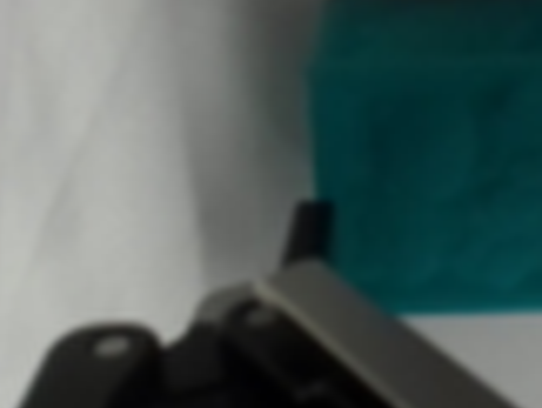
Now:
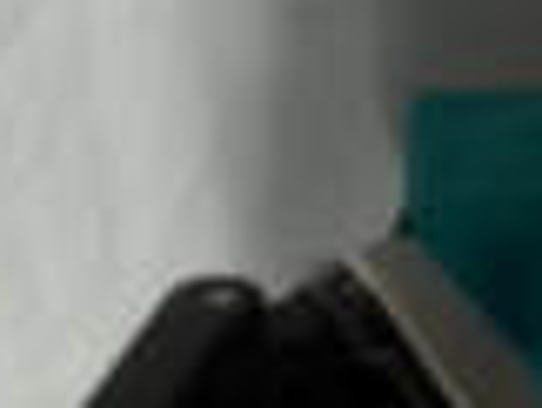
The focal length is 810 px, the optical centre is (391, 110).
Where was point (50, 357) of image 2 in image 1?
out of view
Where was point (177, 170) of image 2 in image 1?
[72, 109]
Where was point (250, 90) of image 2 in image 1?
[155, 13]
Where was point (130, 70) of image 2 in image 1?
out of view
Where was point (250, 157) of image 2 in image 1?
[159, 93]
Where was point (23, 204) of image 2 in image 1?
out of view
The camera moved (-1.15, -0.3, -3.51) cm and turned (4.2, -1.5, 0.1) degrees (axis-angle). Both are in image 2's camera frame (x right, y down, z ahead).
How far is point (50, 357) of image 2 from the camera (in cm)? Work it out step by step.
Same point in image 1: out of view, so can't triangulate
Depth by eye ≈ 26.0 cm
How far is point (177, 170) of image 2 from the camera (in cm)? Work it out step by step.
Same point in image 1: (72, 109)
Lens distortion: small
With the camera's turn undone = (72, 109) rotated by (-4.2, 1.5, -0.1) degrees = (96, 169)
Shift in x = 96 - 177 = -81 px
Pixels from centre = 96 - 391 = -295 px
Depth = (focal length × move right - pixels from centre × move ahead) / shift = (810 × (-1.15) - (-295) × (-3.51)) / (-81) = (-931.5 - 1035.45) / (-81) = -1966.95 / (-81) = 24.3 cm
